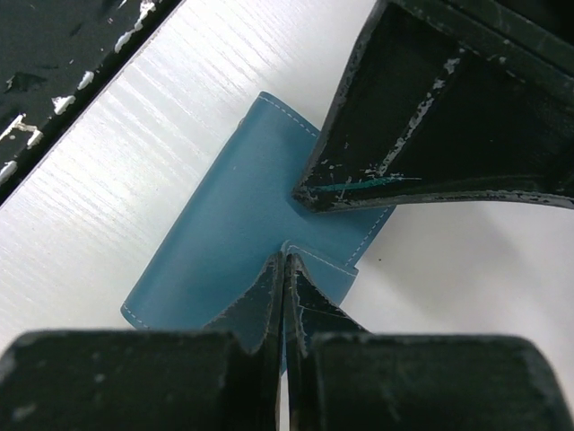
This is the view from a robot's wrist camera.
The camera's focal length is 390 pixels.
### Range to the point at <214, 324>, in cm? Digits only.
8.2

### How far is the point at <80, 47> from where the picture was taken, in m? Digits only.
0.146

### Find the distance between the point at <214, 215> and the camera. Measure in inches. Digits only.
6.2

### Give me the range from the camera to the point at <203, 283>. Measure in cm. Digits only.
16.1

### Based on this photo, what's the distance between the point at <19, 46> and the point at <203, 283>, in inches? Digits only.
4.4

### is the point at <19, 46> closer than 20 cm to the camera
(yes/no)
yes

